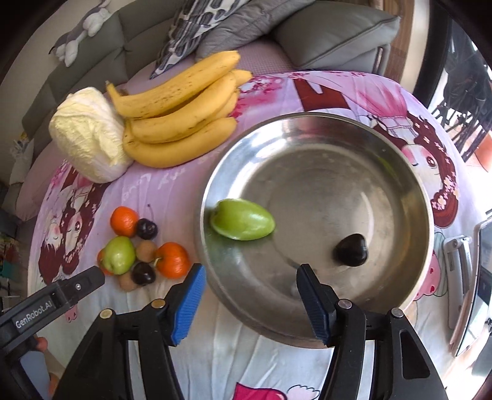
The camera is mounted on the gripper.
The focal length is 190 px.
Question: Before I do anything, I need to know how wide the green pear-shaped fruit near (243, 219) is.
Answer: 1.4 inches

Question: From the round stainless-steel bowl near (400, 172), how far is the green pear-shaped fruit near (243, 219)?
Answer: 6.8 inches

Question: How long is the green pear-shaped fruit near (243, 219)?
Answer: 2.4 inches

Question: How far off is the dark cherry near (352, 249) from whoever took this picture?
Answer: 5.5 inches

